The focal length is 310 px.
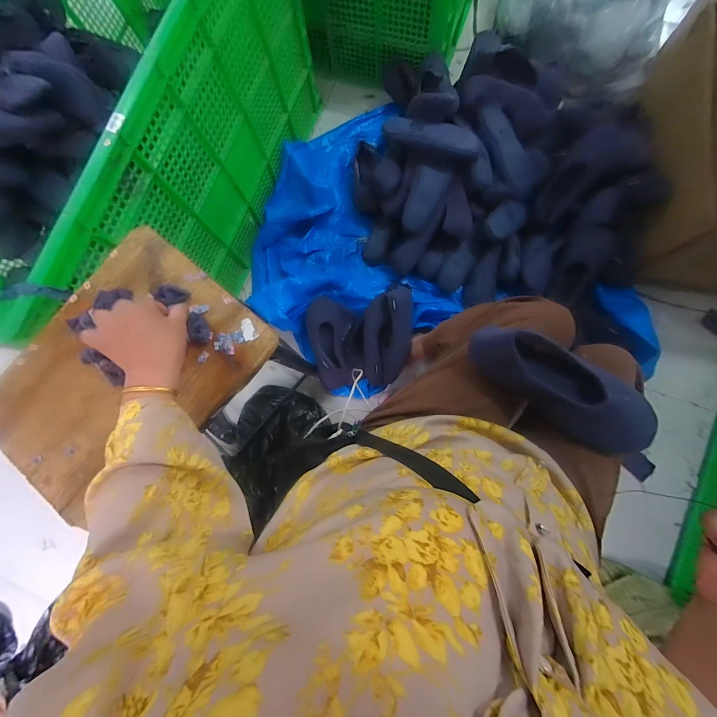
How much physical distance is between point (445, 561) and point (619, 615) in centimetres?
14.9

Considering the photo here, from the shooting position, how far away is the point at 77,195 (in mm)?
487

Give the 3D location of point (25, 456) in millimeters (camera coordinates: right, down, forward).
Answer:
(-482, 142, 454)

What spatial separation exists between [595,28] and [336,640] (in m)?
1.475

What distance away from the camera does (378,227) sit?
3.099 feet

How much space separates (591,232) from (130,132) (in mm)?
1111

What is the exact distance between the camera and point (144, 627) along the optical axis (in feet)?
0.617

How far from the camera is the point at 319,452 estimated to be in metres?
0.444

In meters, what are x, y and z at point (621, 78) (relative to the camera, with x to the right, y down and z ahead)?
(0.818, -0.872, 0.976)

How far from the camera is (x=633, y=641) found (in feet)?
0.707

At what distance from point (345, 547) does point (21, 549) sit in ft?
4.787

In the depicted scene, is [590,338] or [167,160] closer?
[167,160]

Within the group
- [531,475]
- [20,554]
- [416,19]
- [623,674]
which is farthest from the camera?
[20,554]

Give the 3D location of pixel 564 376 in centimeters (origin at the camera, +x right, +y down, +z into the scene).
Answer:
(27.9, 2.5, 42.4)

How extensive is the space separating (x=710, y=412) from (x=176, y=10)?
151.0cm

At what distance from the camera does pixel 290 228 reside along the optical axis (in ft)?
3.297

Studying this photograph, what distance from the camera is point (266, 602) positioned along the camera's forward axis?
0.181 m

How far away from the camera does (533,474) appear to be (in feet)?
1.204

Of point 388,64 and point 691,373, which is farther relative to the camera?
point 388,64

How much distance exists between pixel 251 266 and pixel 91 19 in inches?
33.74

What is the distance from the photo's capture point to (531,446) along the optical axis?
16.44 inches

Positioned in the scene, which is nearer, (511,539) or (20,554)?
(511,539)

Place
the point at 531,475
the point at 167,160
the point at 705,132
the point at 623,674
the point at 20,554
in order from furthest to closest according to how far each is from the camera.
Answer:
1. the point at 20,554
2. the point at 705,132
3. the point at 167,160
4. the point at 531,475
5. the point at 623,674
